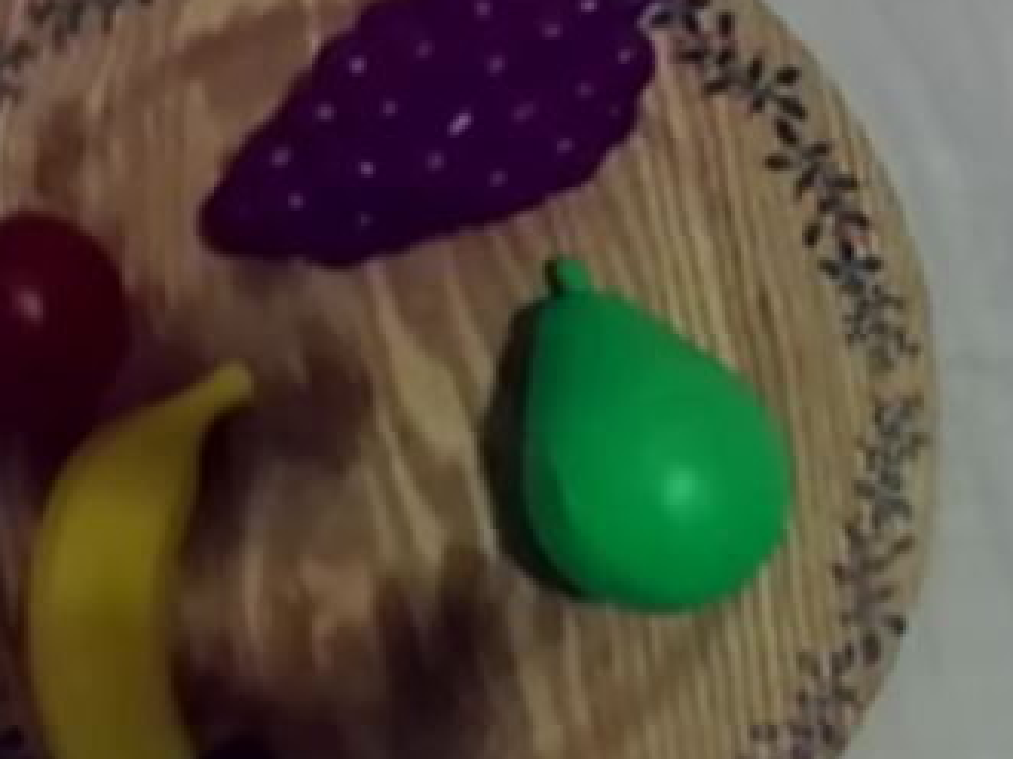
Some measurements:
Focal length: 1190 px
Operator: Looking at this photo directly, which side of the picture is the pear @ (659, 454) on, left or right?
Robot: right
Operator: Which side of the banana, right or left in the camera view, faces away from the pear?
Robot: left
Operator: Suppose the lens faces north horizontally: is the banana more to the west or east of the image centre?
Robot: west
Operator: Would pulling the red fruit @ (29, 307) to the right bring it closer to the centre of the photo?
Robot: yes
